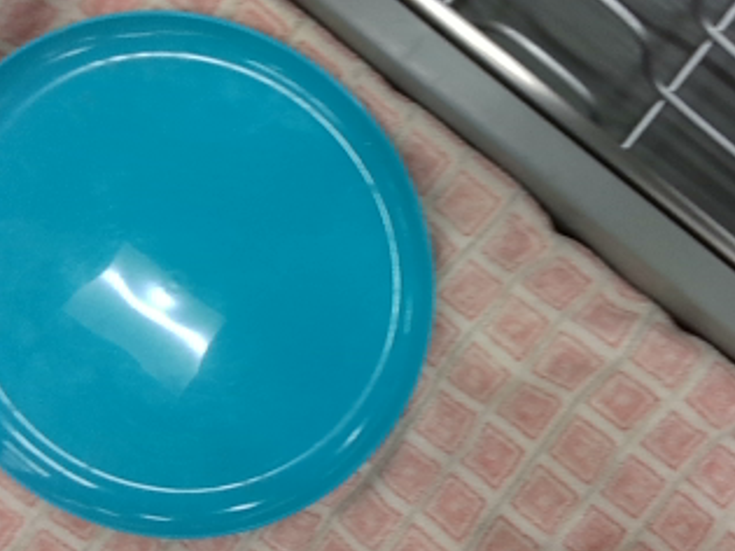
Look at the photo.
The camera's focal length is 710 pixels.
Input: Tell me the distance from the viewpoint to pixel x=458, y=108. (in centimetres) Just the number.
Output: 22.1
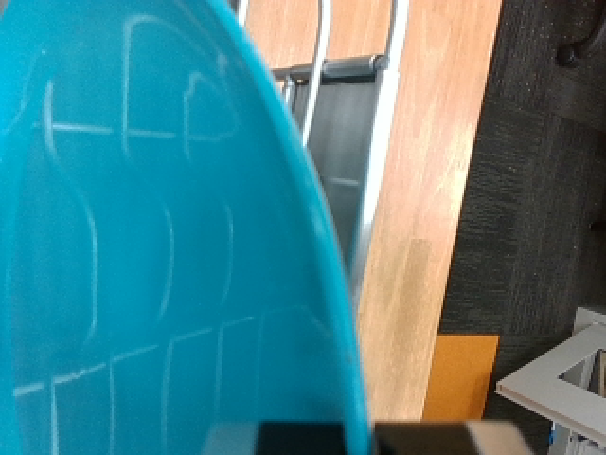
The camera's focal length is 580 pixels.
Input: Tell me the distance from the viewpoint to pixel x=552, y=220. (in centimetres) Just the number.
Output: 163.9
